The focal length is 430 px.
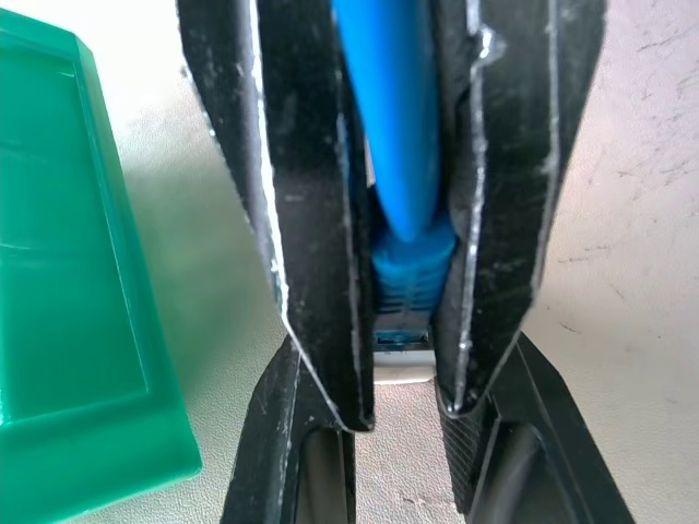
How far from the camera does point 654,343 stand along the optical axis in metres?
0.100

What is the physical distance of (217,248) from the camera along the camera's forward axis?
0.124 metres

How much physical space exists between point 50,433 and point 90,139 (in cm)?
6.9

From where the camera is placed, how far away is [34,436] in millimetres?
73

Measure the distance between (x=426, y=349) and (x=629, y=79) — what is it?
10.9 cm

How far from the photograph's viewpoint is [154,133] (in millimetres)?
142

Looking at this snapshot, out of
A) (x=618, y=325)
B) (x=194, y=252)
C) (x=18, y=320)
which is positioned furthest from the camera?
(x=194, y=252)

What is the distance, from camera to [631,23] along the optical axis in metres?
0.131

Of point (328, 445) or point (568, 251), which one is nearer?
point (328, 445)

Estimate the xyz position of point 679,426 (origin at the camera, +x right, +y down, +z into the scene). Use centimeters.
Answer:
(7.1, 3.6, 9.2)

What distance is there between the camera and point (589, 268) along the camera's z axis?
0.357 feet

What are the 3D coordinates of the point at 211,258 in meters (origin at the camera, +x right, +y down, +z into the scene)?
(-0.040, -0.001, 0.123)

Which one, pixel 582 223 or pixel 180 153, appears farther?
pixel 180 153

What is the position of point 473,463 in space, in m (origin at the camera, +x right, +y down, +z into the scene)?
(0.019, 0.031, 0.067)

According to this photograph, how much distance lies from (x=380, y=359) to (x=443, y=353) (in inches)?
0.76

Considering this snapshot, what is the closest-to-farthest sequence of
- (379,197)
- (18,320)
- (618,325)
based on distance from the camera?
(379,197)
(18,320)
(618,325)

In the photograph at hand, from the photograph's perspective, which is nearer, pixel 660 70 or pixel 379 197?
pixel 379 197

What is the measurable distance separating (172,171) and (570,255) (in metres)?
0.119

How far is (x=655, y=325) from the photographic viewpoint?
102 millimetres

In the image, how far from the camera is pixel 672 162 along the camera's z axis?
11.6 centimetres

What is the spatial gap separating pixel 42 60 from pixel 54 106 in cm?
1.4

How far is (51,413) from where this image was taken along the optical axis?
7.6cm

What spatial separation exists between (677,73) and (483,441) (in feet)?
0.412
